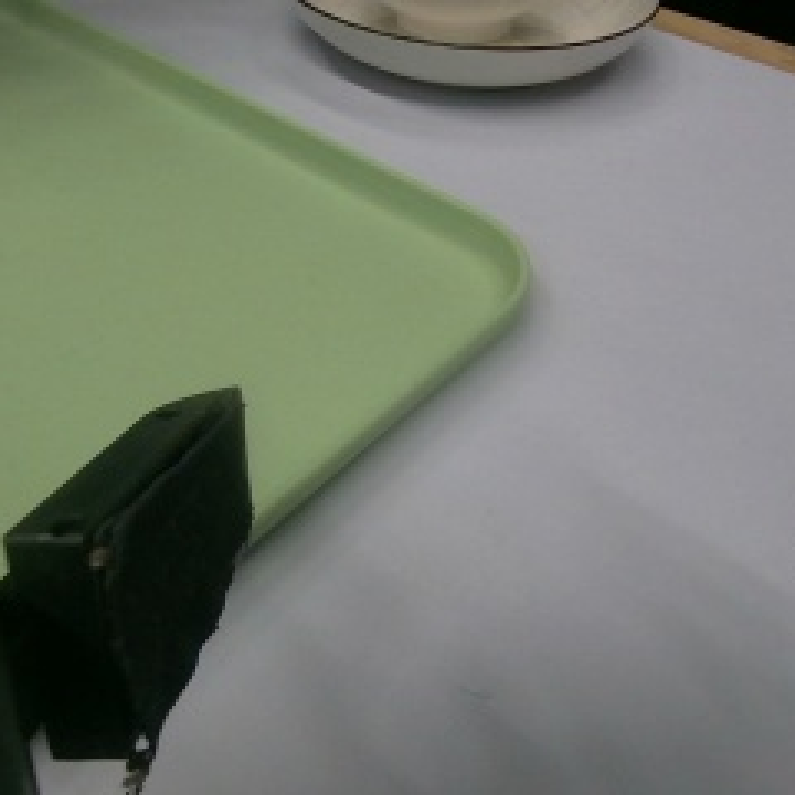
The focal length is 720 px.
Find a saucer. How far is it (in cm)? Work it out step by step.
Position in the image: (578, 44)
Edge pixels: (332, 44), (631, 44)
Span in pixels = 631 - 332 = 299 px
Actual span ≈ 12.9 cm
Distance from the camera = focal length * actual span / span in pixels = 720 * 12.9 / 299 = 31.1 cm
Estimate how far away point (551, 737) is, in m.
0.138
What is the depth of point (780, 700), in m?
0.146
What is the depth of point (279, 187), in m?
0.258
